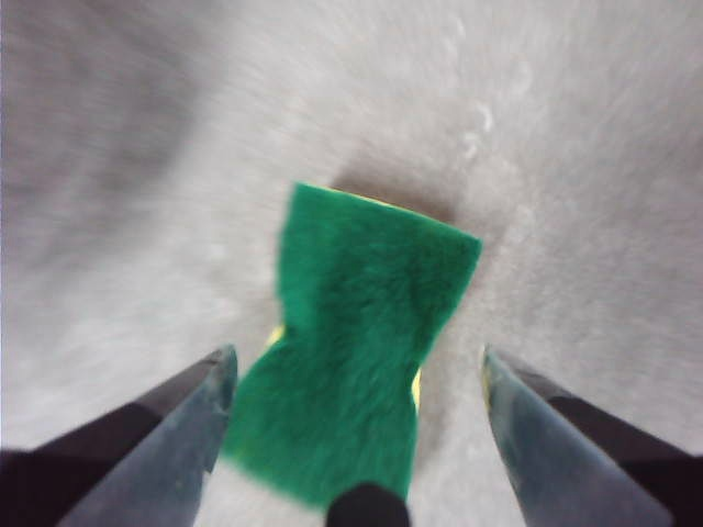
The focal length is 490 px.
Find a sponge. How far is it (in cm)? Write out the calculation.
Pixel: (375, 275)
Endpoints: (304, 502), (391, 206)
Apparent size = √((391 - 304)² + (502 - 206)²) = 309 px
Actual size ≈ 10.2 cm
Distance from the camera = focal length × actual size / apparent size = 490 × 10.2 / 309 = 16.2 cm
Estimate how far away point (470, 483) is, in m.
0.191
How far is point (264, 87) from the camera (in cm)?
21.4
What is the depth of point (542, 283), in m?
0.195
